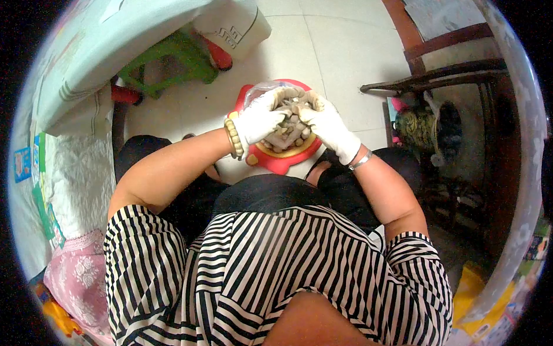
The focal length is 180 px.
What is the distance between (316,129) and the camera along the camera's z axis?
1.036ft

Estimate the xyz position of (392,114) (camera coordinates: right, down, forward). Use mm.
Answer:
(531, -276, 668)

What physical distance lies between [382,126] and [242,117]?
0.744 meters

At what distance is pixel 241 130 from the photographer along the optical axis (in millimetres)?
282

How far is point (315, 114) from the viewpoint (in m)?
0.314

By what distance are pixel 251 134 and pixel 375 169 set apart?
0.761 ft

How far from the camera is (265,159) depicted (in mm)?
653

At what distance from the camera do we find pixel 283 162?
2.154 ft

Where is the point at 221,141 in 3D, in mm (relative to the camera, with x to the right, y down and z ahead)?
(-87, -49, 273)

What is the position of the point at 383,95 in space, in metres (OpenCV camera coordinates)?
(0.504, -0.374, 0.683)

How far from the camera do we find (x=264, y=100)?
0.950 feet

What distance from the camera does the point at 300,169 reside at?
0.694 meters

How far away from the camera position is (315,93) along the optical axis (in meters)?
0.320

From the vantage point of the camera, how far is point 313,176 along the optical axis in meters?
0.662

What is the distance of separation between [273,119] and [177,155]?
16.7 cm

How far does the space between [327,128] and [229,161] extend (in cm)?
46.2
